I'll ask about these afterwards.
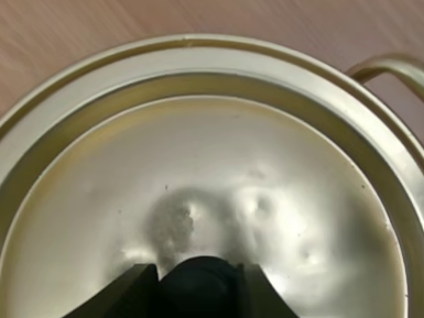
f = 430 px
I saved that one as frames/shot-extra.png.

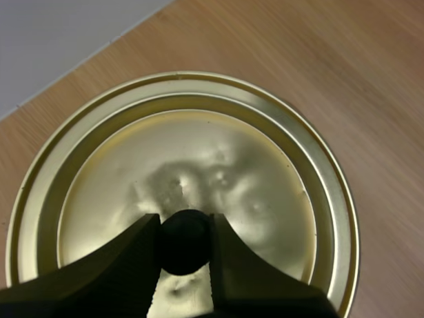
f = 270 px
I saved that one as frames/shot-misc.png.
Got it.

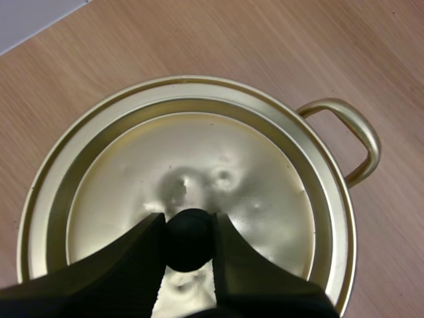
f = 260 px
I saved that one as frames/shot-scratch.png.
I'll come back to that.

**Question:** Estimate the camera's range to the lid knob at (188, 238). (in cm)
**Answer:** 11.5

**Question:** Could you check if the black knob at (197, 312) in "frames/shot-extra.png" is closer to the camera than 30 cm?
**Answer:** yes

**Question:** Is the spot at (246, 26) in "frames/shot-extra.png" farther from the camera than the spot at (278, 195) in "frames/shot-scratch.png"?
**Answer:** yes

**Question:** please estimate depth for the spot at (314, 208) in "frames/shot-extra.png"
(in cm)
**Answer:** 14.5

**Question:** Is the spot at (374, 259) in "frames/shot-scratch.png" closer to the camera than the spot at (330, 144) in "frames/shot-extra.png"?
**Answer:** no

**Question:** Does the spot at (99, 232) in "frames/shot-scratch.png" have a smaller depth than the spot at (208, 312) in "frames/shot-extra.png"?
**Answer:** no

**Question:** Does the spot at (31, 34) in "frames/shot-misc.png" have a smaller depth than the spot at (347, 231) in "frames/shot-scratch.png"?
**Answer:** no

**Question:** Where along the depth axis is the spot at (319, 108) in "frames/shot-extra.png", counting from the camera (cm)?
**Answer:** 14.4

